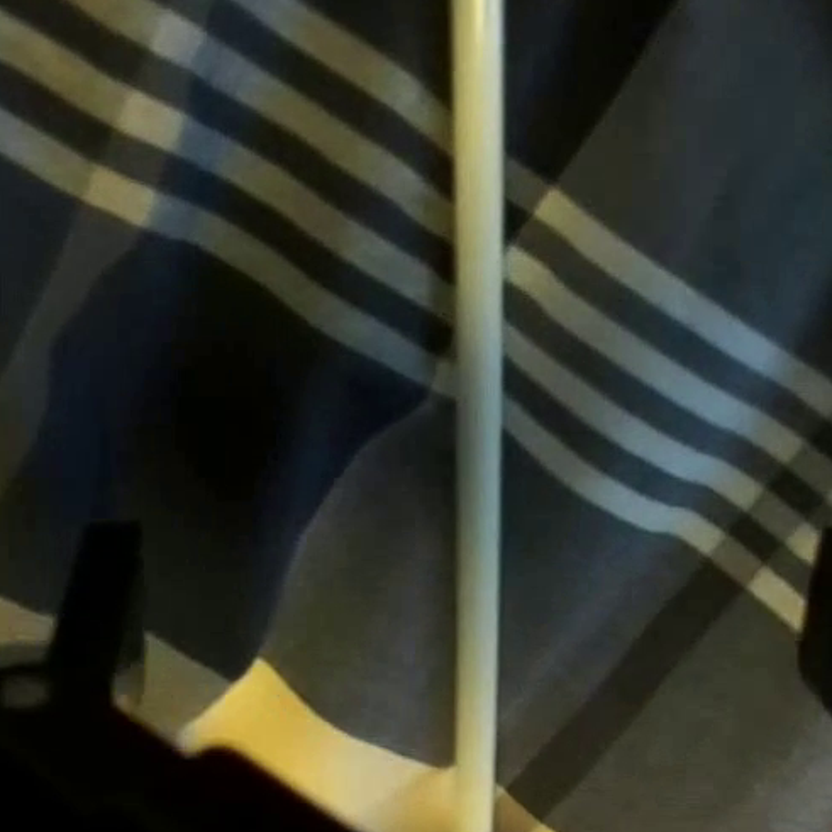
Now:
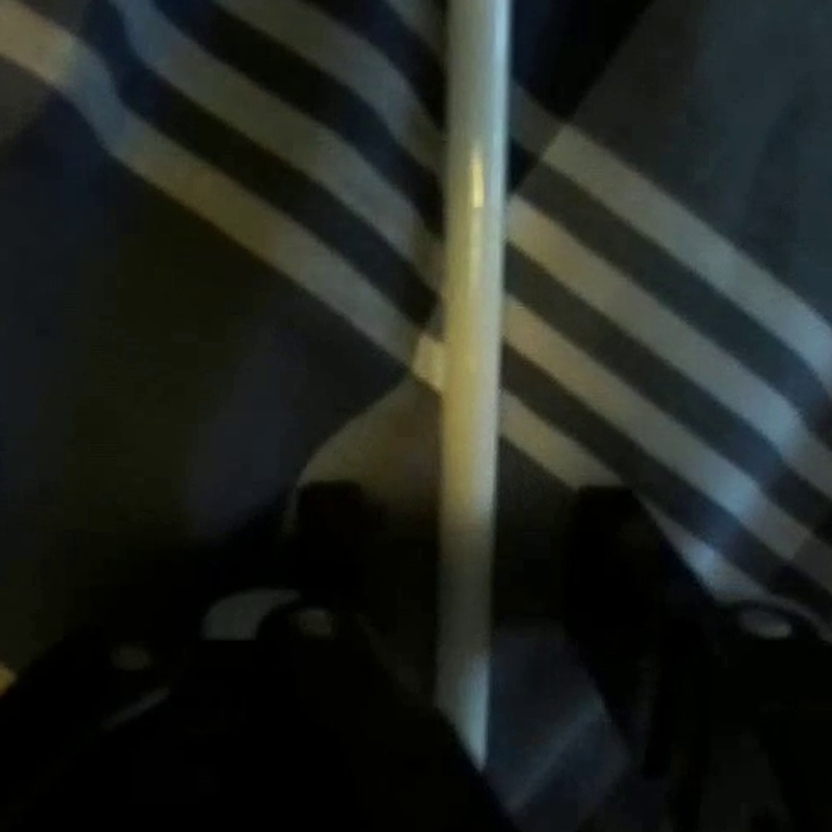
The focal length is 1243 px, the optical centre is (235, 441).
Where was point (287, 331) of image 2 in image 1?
[329, 369]
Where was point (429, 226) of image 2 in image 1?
[442, 277]
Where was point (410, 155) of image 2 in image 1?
[424, 227]
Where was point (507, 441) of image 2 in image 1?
[507, 431]
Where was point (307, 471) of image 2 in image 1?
[349, 468]
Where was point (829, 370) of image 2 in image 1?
[771, 371]
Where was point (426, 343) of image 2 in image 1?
[442, 366]
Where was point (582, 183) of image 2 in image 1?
[565, 236]
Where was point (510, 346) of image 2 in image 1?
[509, 360]
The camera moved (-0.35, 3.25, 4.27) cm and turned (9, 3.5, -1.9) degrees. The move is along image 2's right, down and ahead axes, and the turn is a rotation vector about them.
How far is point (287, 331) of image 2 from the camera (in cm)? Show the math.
Match in image 1: (329, 369)
Lens distortion: small
Corrected for the turn = (329, 369) rotated by (-9, -3.5, 1.9) degrees = (252, 567)
Disparity in y = 567 - 331 = 236 px
Pixels from centre = 567 - 441 = 126 px
Depth = (focal length * move down - pixels from centre * move ahead) / disparity = (1243 * 3.25 - 126 * 4.27) / 236 = (4039.75 - 538.02) / 236 = 3501.73 / 236 = 14.8 cm
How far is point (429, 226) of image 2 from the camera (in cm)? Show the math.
Match in image 1: (442, 277)
Lens distortion: small
Corrected for the turn = (442, 277) rotated by (-9, -3.5, 1.9) degrees = (365, 479)
Disparity in y = 479 - 226 = 253 px
Pixels from centre = 479 - 441 = 38 px
Depth = (focal length * move down - pixels from centre * move ahead) / disparity = (1243 * 3.25 - 38 * 4.27) / 253 = (4039.75 - 162.26) / 253 = 3877.49 / 253 = 15.3 cm
